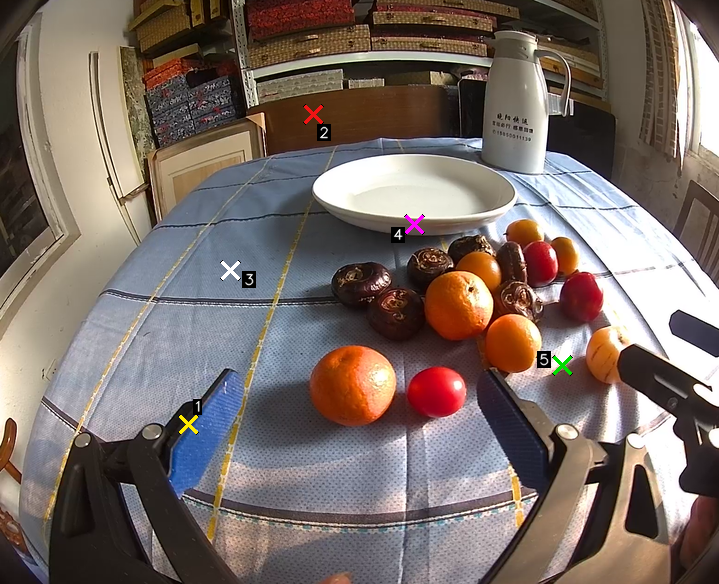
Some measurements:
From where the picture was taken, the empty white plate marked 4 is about 9.7 inches away.
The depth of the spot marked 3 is 11.0 inches.
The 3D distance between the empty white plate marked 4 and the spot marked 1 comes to 9.0 inches.
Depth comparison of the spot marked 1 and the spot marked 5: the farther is the spot marked 5.
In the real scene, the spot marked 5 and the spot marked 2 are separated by 50.2 inches, point to point.
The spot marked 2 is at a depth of 41.9 inches.
